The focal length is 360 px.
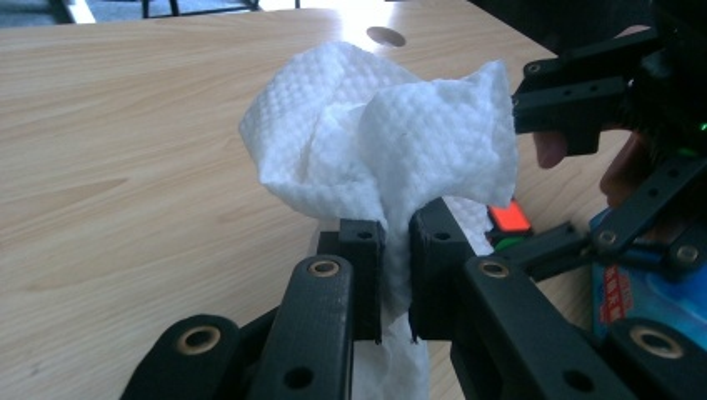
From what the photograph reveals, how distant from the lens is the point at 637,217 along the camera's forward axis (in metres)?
0.130

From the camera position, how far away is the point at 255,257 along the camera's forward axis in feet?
0.671

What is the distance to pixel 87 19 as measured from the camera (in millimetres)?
1349

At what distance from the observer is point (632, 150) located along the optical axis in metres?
0.186

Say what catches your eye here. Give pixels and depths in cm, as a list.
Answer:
- white wipe [392, 140]: 8.5 cm

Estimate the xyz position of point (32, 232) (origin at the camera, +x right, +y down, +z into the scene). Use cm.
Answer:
(-16.6, 1.6, 18.5)

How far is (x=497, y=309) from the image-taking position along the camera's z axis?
0.185ft

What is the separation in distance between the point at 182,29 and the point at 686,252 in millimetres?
400

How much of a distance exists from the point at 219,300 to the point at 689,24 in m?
0.220

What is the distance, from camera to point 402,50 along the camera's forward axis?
0.418 m

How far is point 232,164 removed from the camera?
0.246m

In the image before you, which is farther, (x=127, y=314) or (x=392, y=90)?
(x=127, y=314)

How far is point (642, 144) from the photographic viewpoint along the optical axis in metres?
0.182

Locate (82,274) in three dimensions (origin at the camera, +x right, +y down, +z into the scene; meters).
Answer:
(-0.134, 0.036, 0.177)

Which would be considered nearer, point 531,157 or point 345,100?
point 345,100

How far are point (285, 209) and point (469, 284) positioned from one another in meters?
0.179

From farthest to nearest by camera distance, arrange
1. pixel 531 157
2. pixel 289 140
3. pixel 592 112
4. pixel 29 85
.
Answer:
pixel 531 157 > pixel 29 85 > pixel 592 112 > pixel 289 140

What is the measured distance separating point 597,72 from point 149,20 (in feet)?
1.222
